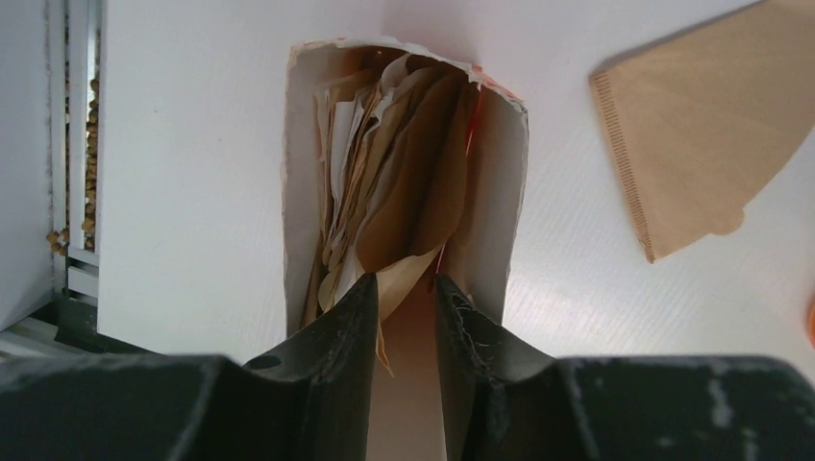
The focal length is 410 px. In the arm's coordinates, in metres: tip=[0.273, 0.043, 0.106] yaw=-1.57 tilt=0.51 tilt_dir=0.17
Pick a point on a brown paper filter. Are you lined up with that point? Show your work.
Brown paper filter: pixel (705, 103)
Spot straight below the gripper: (422, 202)
Offset right in the image: about 0.141 m
Offset up in the image: about 0.056 m
Image right, in the arm's axes = (cos(yaw), sin(yaw)) = (cos(-1.57), sin(-1.57)) = (0.001, -1.000)
Image up, in the arm's axes = (-sin(yaw), cos(yaw)) = (1.000, 0.001)
Move = offset right * image right + offset up * image up = 0.141 * (0.001, -1.000) + 0.056 * (1.000, 0.001) = (0.056, -0.141) m
Target = tip + move = (0.273, 0.043) + (0.056, -0.141) = (0.329, -0.098) m
Distance to move = sqrt(0.056^2 + (-0.141)^2) = 0.152 m
Lined up (within 0.02 m)? 0.152 >= 0.02, so no
